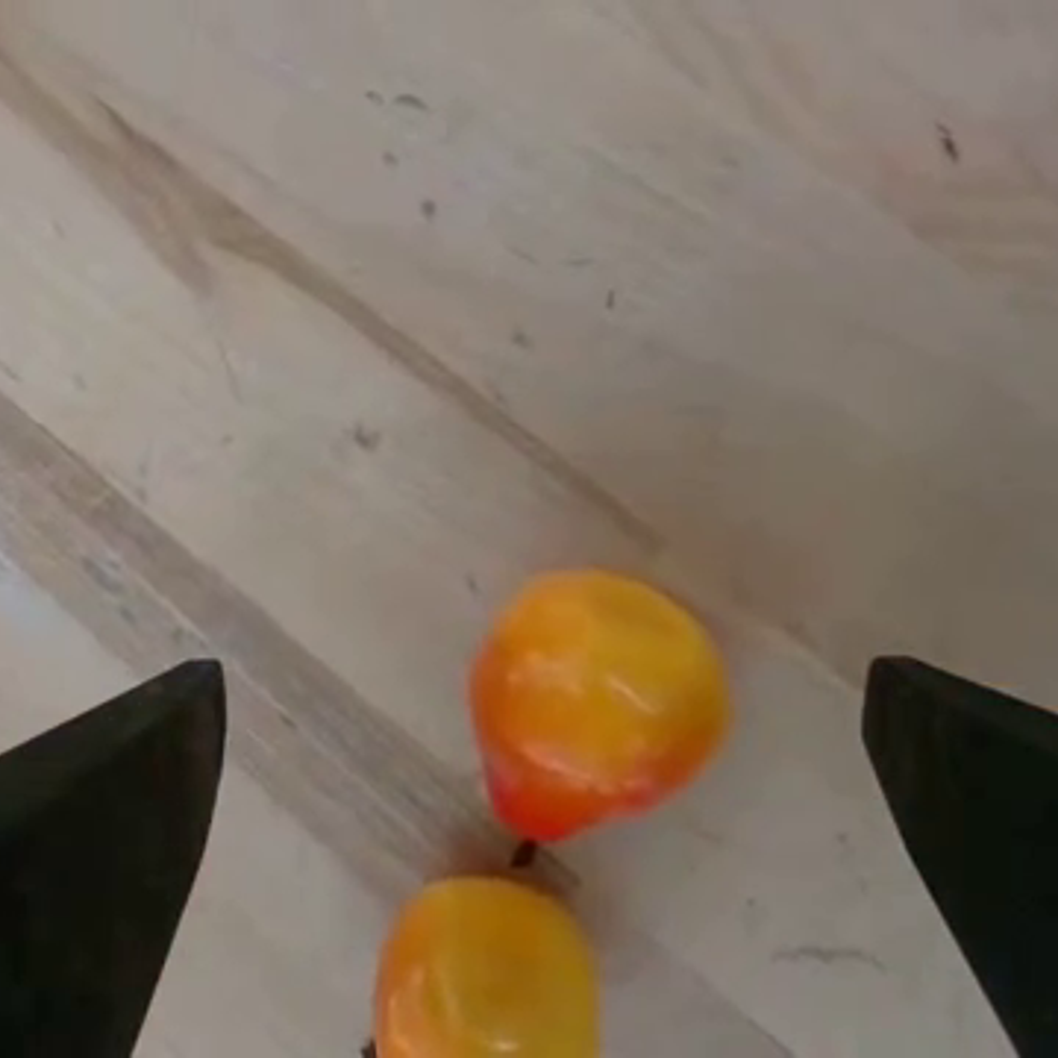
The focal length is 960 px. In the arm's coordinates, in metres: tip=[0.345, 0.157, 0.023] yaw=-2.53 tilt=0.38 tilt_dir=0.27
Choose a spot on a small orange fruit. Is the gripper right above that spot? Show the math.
Small orange fruit: pixel (601, 677)
Going straight down, the gripper lands at: (545, 702)
Offset right in the picture ≈ 0.006 m
Offset up in the picture ≈ 0.004 m
Picture right, in the arm's axes = (cos(yaw), sin(yaw)) = (cos(-2.53), sin(-2.53)) = (-0.819, -0.574)
Picture up, in the arm's axes = (-sin(yaw), cos(yaw)) = (0.574, -0.819)
Move = offset right × picture right + offset up × picture up = 0.006 × (-0.819, -0.574) + 0.004 × (0.574, -0.819) = (-0.003, -0.007) m
New position = tip + move = (0.345, 0.157) + (-0.003, -0.007) = (0.342, 0.150) m
Distance to move = √((-0.003)² + (-0.007)²) = 0.008 m
Lined up (within 0.02 m)? 0.008 < 0.02, so yes
